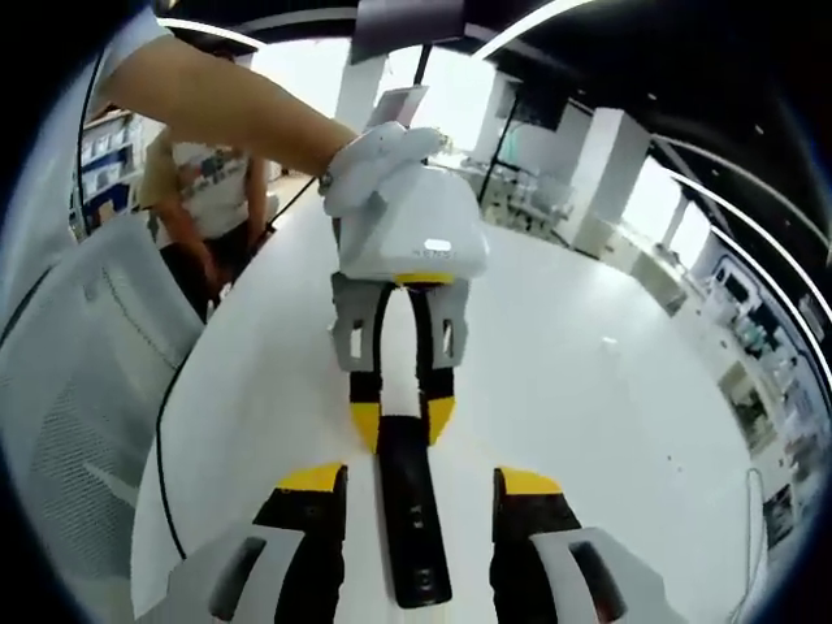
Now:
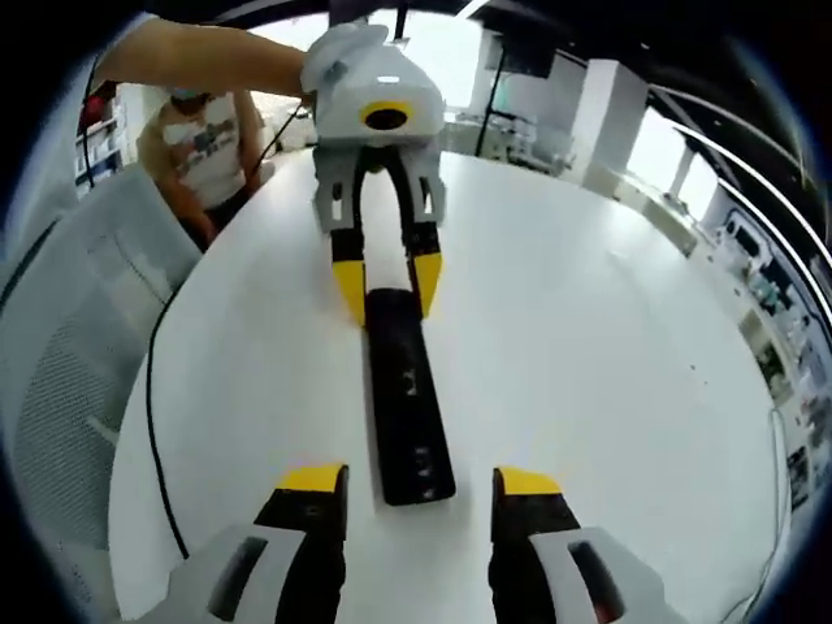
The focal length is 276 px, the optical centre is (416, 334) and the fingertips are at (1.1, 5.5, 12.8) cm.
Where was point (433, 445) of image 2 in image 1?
[437, 567]
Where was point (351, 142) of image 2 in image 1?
[379, 281]
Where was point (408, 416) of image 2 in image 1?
[415, 542]
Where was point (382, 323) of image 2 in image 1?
[394, 458]
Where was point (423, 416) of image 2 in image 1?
[428, 545]
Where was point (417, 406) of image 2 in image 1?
[423, 535]
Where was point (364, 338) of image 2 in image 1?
[375, 461]
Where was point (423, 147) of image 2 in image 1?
[450, 286]
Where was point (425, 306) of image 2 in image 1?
[433, 438]
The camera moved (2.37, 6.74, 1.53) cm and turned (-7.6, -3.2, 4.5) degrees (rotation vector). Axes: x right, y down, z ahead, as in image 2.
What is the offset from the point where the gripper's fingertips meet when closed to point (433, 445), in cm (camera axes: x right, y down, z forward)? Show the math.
Match in image 1: (437, 567)
Lens distortion: too large to triangulate
Depth: about 13.4 cm
Right of the camera: about 0.9 cm
Down from the camera: about 5.8 cm
Offset = (right, down, depth) - fingertips = (0.9, 5.8, 13.4) - (1.1, 5.5, 12.8) = (-0.2, 0.3, 0.6) cm
Is that point where the fingertips would close? maybe
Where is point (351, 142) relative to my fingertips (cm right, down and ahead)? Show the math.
Match in image 1: (379, 281)
Lens distortion: too large to triangulate
Depth: about 14.4 cm
Right of the camera: about -4.2 cm
Down from the camera: about -12.5 cm
Offset = (right, down, depth) - fingertips = (-4.2, -12.5, 14.4) - (1.1, 5.5, 12.8) = (-5.3, -18.0, 1.6) cm
Is that point where the fingertips would close? no
